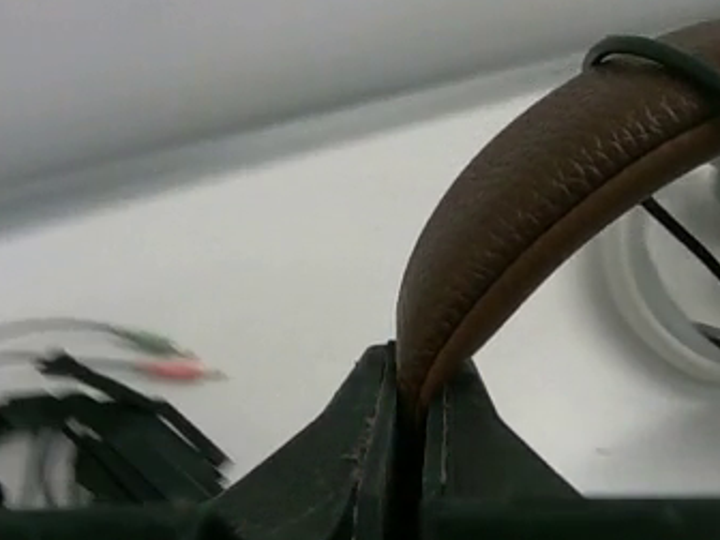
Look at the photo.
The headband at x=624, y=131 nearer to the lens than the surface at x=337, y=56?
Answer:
Yes.
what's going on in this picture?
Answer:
a dark gripper is holding a curved, stitched brown band above a white surface, with some cables and audio-style plugs off to the left.
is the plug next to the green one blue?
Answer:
no, it's red
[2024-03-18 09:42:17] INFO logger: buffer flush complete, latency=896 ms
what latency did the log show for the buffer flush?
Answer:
896 ms
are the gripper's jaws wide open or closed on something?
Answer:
closed on something
